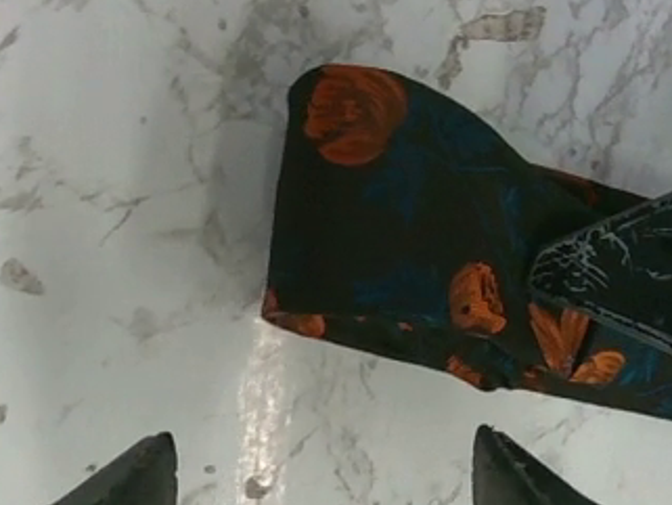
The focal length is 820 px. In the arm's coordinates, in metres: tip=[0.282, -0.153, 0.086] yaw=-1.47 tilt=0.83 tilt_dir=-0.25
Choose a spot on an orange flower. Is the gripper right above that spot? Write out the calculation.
Orange flower: at (359, 105)
Where the gripper would land: (227, 390)
Gap right in the picture: about 0.021 m
Gap up in the picture: about 0.068 m
Picture right, in the arm's axes = (cos(yaw), sin(yaw)) = (cos(-1.47), sin(-1.47)) = (0.101, -0.995)
Picture up, in the arm's axes = (-sin(yaw), cos(yaw)) = (0.995, 0.101)
Move = gap right * picture right + gap up * picture up = 0.021 * (0.101, -0.995) + 0.068 * (0.995, 0.101) = (0.070, -0.014) m
New position = tip + move = (0.282, -0.153) + (0.070, -0.014) = (0.352, -0.167) m
Distance to move = sqrt(0.070^2 + (-0.014)^2) = 0.071 m
Lined up (within 0.02 m)? 0.071 >= 0.02, so no
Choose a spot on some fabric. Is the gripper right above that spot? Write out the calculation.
Fabric: at (411, 216)
Where the gripper would land: (227, 390)
Gap right in the picture: about 0.035 m
Gap up in the picture: about 0.045 m
Picture right, in the arm's axes = (cos(yaw), sin(yaw)) = (cos(-1.47), sin(-1.47)) = (0.101, -0.995)
Picture up, in the arm's axes = (-sin(yaw), cos(yaw)) = (0.995, 0.101)
Move = gap right * picture right + gap up * picture up = 0.035 * (0.101, -0.995) + 0.045 * (0.995, 0.101) = (0.048, -0.030) m
New position = tip + move = (0.282, -0.153) + (0.048, -0.030) = (0.330, -0.183) m
Distance to move = sqrt(0.048^2 + (-0.030)^2) = 0.057 m
Lined up (within 0.02 m)? 0.057 >= 0.02, so no
